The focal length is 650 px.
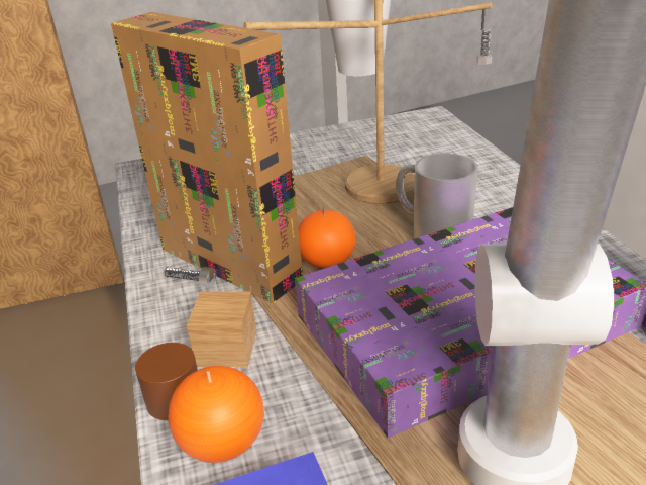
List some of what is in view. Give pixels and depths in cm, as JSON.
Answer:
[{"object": "bolt", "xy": [202, 276], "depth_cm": 75.2}, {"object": "block", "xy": [222, 328], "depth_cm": 62.3}, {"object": "cylinder", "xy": [164, 375], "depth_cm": 57.6}]

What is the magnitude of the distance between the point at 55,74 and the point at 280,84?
149.5 centimetres

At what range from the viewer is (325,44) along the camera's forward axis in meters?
2.116

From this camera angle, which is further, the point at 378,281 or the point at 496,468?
the point at 378,281

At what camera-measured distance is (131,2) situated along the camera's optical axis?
104.72 inches

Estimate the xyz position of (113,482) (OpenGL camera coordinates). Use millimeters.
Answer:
(-511, -585, -1592)

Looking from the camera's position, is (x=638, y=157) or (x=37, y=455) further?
(x=37, y=455)

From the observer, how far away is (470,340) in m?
0.581

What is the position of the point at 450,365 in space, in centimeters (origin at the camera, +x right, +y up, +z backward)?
(10.9, -10.4, -55.6)

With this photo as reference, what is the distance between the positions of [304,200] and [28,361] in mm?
1434

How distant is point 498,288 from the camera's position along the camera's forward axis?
41.1 cm

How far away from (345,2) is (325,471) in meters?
0.593

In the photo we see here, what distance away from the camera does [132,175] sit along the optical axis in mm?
1030

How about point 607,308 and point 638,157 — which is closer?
point 607,308

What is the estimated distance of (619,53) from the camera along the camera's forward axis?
29.3 centimetres

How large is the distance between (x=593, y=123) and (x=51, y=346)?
2013 millimetres

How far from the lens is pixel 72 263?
220.3 centimetres

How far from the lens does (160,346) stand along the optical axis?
60.9cm
